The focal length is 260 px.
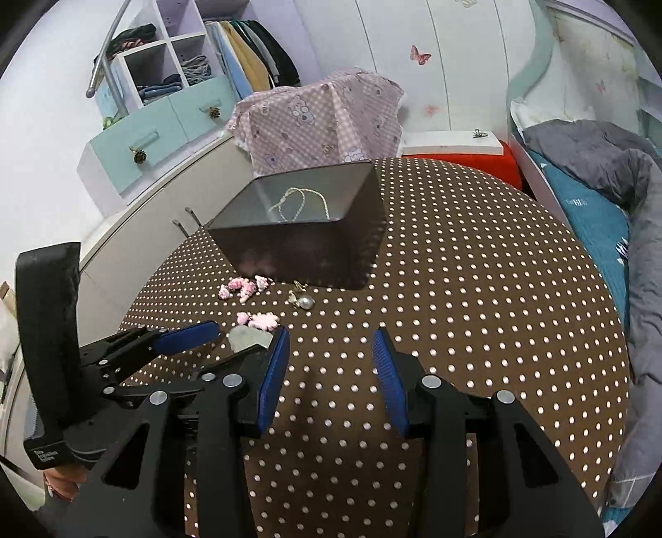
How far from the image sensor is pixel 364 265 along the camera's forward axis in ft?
0.652

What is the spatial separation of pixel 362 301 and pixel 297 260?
0.061 metres

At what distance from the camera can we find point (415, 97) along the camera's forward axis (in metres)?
1.188

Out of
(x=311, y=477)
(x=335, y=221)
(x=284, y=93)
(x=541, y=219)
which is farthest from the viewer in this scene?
(x=284, y=93)

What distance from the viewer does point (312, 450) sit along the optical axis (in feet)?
0.403

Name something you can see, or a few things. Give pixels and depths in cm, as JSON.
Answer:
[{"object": "grey metal box", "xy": [305, 244], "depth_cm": 18.7}, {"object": "pale green jade pendant", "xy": [246, 337], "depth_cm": 19.0}, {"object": "gold pearl earring", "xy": [302, 299], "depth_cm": 20.1}, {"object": "pink checked cloth", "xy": [322, 120], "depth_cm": 82.2}, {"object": "cream cabinet", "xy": [136, 240], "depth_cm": 62.5}]

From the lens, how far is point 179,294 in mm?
277

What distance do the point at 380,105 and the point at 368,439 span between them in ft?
4.259

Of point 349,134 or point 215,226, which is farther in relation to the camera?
point 349,134

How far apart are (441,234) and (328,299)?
118mm

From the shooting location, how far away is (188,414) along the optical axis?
6.2cm

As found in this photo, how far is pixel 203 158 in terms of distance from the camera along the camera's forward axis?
2.671ft

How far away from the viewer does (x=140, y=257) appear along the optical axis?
0.640 m

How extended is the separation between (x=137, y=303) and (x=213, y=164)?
744mm

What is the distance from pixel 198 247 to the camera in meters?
0.348

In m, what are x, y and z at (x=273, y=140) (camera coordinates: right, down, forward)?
(-0.235, -0.545, 0.959)

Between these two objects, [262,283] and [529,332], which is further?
[262,283]

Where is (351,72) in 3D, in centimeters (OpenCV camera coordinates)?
(11.6, -106.6, 107.6)
